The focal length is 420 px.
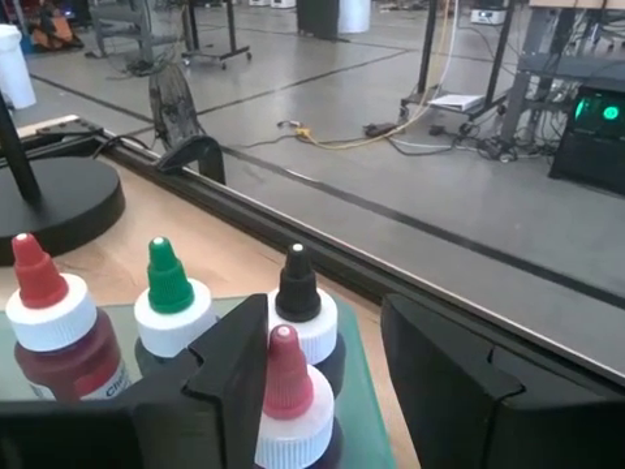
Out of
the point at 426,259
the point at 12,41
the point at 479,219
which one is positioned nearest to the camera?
the point at 426,259

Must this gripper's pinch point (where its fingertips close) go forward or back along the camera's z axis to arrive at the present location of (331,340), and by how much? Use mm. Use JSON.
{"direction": "forward", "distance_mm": 36}

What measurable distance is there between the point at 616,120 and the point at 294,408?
101.51 inches

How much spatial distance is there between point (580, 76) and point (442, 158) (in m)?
0.775

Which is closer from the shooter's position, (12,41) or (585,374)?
(585,374)

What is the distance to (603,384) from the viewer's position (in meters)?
0.221

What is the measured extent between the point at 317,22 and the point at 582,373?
215.51 inches

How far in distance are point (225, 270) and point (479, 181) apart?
2261mm

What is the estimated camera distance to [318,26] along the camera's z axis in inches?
199.45

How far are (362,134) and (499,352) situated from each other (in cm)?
293.3

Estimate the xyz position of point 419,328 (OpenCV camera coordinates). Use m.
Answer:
(0.021, 0.018, 0.084)

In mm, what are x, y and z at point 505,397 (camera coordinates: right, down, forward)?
(27, 23, 60)

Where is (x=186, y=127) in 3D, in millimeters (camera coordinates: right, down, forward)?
(-709, -604, 2337)

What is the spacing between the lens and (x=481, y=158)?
8.521 ft

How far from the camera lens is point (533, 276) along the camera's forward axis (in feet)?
5.476

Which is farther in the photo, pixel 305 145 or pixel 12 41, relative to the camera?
pixel 12 41

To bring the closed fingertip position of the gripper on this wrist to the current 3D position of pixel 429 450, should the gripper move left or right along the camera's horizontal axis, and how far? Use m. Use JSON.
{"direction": "right", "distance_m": 0.019}

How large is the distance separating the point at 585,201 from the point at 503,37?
1.287m

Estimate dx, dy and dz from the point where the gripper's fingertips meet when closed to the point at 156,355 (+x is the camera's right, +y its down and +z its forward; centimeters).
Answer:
(-5.8, 2.3, 3.4)

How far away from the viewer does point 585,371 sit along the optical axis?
0.227 meters

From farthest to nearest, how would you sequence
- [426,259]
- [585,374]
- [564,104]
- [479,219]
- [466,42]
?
[466,42] > [564,104] > [479,219] > [426,259] > [585,374]

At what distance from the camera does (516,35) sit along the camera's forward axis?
2.895 m

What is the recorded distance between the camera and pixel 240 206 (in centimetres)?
37.0

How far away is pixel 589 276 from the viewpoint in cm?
167.1

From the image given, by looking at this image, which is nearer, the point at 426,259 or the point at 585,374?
the point at 585,374

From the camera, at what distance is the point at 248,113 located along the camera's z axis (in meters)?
3.308

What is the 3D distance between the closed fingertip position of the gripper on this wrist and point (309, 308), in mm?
32
